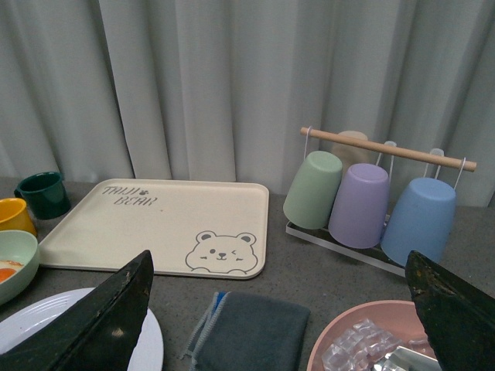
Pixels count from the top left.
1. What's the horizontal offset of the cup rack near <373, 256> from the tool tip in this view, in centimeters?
Around 18.9 cm right.
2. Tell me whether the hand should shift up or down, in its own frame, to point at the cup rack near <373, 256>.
The gripper should go down.
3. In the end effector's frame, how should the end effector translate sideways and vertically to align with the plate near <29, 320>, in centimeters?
The gripper should go 28.6 cm left and 27.0 cm down.
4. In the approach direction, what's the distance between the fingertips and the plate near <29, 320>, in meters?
0.176 m.
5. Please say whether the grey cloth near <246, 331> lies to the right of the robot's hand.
no
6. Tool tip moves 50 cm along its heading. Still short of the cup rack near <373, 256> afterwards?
no
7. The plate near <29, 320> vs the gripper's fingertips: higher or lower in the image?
In the image, the plate near <29, 320> appears lower than the gripper's fingertips.
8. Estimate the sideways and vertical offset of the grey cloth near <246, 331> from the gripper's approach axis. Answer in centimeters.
Move 1.0 cm left and 26.3 cm down.
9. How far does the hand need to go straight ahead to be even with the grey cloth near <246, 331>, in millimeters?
157 mm more.
